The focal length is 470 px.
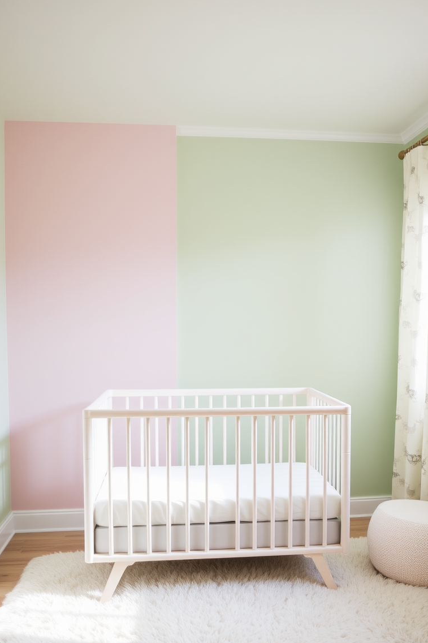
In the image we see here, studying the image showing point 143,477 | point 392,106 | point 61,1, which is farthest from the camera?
point 392,106

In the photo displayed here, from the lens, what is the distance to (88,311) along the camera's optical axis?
116 inches

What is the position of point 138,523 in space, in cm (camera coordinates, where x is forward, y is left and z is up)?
(207, 34, -91)

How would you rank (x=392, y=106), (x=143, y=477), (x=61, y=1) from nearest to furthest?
(x=61, y=1) < (x=143, y=477) < (x=392, y=106)

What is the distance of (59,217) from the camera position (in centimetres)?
294

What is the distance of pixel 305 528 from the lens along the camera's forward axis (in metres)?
2.10

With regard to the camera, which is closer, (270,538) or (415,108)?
(270,538)

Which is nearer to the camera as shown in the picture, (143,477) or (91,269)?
(143,477)

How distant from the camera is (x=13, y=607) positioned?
197 centimetres

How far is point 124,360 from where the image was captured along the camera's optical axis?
294 centimetres

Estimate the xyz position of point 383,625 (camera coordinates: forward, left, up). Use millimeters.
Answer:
(1792, -680, -1216)

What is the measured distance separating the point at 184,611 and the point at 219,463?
119cm

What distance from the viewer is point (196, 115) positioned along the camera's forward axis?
2.89m

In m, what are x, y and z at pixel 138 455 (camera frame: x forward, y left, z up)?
(2.89, 0.47, -0.83)

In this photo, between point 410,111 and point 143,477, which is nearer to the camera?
point 143,477

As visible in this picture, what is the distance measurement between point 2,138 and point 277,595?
289 cm

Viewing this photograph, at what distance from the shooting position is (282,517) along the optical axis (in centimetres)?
212

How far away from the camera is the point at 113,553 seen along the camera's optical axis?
2.03 m

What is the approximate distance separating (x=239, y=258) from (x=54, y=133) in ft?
4.38

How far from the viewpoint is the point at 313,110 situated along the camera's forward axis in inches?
111

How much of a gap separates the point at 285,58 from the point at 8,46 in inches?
48.9

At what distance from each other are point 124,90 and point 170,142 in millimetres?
486

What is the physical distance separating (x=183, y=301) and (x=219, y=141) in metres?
1.04
